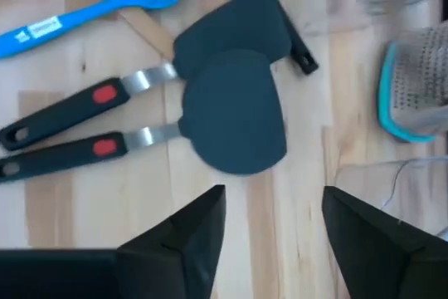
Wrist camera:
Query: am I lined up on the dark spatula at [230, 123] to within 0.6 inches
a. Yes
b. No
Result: b. No
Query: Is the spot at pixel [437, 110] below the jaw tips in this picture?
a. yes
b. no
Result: b. no
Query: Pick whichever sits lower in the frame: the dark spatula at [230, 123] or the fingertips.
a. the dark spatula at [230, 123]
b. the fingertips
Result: b. the fingertips
